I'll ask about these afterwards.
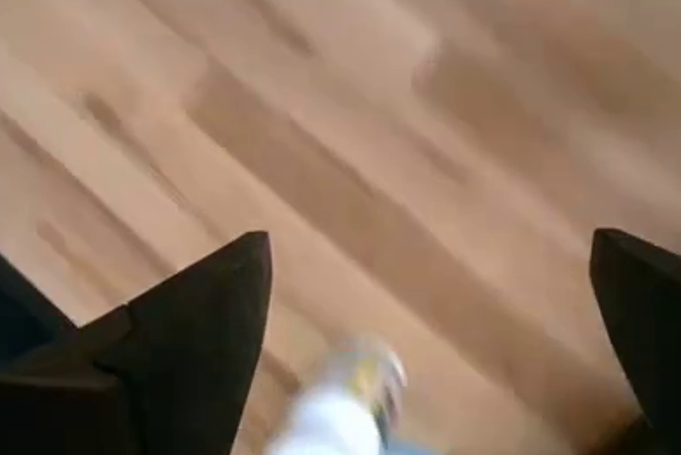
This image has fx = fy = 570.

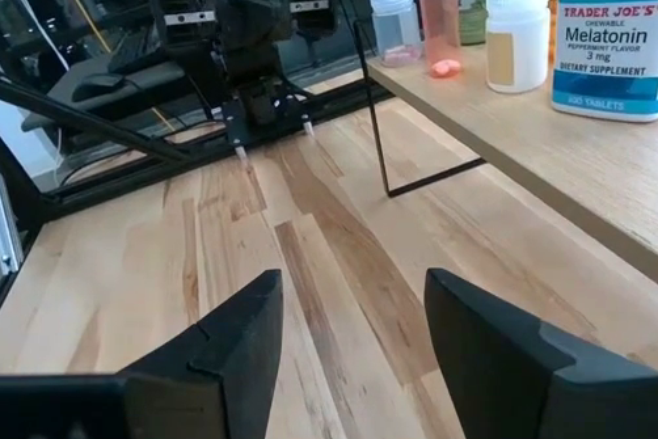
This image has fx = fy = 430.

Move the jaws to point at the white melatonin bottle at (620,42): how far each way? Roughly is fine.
12 centimeters right, then 6 centimeters up.
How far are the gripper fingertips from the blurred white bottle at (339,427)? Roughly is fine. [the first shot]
19 centimeters.
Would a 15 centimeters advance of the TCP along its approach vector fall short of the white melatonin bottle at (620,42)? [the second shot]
No.
